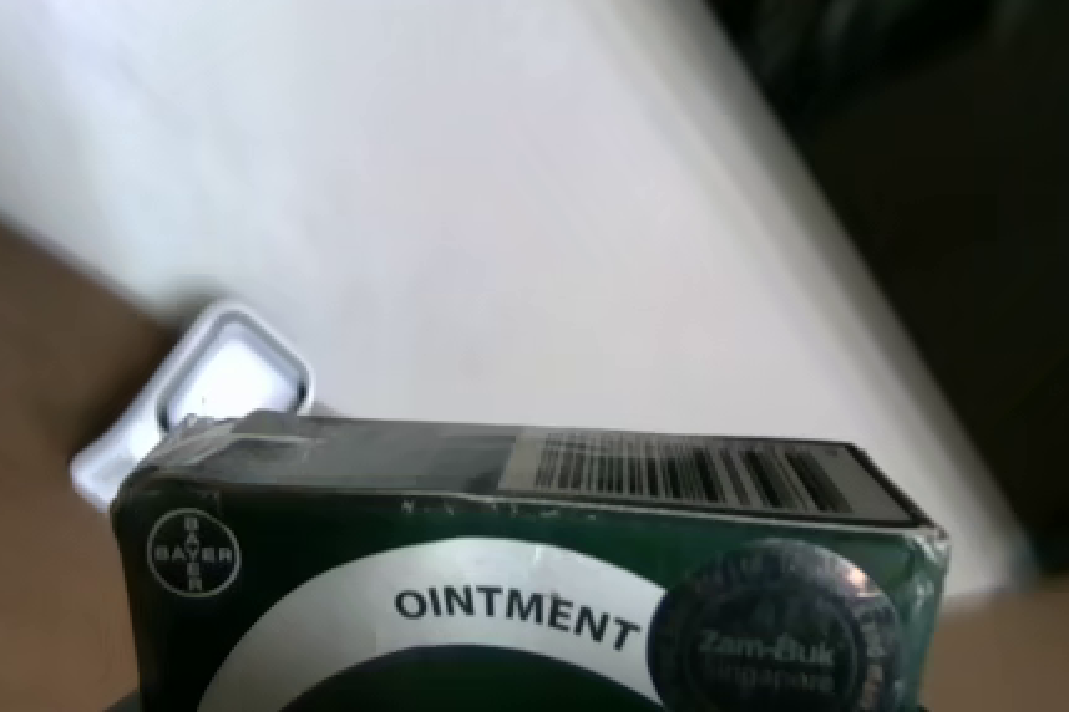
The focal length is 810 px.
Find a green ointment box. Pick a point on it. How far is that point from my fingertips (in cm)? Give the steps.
Where the fingertips would meet: at (494, 691), depth ≈ 9.5 cm
Green ointment box: at (514, 638), depth ≈ 6.6 cm
Forward = object depth - fingertip depth = 6.6 - 9.5 = -2.9 cm
Right of the fingertips ≈ 0.2 cm
Down from the fingertips ≈ -1.5 cm
Total distance = sqrt(forward^2 + right^2 + down^2) = sqrt((-2.9)^2 + 0.2^2 + (-1.5)^2) = 3.3 cm
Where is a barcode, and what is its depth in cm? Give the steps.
Pixel: (726, 474)
Edges: (508, 458), (881, 484)
Apparent span = sqrt((881 - 508)^2 + (484 - 458)^2) = 374 px
Real span ≈ 3.3 cm
Distance from the camera = focal length * real span / apparent span = 810 * 3.3 / 374 = 7.1 cm
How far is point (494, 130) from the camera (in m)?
0.419
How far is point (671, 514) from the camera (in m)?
0.064
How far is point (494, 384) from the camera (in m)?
0.605
